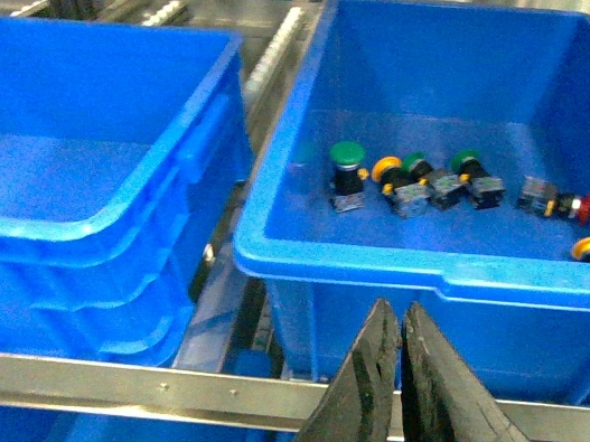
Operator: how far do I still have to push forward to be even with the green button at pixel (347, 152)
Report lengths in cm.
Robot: 41.2
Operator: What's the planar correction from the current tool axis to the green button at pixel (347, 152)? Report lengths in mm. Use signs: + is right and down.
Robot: [-21, 130]
